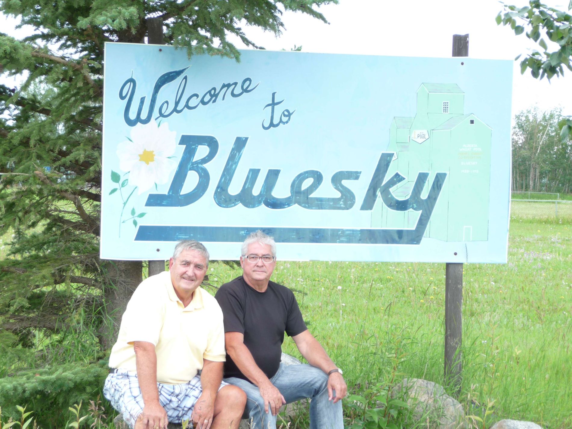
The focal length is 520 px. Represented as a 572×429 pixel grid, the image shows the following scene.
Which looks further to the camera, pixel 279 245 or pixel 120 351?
pixel 279 245

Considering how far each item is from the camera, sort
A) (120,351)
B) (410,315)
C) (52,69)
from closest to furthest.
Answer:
1. (120,351)
2. (52,69)
3. (410,315)

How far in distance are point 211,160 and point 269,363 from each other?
1.48 m

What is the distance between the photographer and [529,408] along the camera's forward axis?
3908 millimetres

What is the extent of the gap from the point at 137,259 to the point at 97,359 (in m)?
0.81

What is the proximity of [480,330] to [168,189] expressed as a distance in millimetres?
3844

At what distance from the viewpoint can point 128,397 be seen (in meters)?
2.80

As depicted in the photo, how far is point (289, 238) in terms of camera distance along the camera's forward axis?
3.79 meters

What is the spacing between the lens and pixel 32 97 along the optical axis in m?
4.00

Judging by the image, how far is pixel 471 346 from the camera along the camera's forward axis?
417cm

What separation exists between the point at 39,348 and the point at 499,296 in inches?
235

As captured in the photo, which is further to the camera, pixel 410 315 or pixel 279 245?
pixel 410 315

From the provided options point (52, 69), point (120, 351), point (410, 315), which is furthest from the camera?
point (410, 315)

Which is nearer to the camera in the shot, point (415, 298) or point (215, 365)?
point (215, 365)

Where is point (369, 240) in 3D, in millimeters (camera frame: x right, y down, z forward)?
(621, 192, 3869)

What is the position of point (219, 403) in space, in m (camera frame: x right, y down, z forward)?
(-0.36, 1.04, 2.85)

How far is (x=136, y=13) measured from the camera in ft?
10.4

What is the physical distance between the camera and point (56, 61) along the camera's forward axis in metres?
3.51

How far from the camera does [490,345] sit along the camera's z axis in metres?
4.43

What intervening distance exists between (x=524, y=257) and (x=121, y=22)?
10.1m

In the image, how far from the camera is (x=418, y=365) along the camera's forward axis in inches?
168

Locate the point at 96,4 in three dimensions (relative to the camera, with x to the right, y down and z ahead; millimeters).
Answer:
(-1235, -1364, 3377)

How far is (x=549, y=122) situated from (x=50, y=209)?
1952 inches
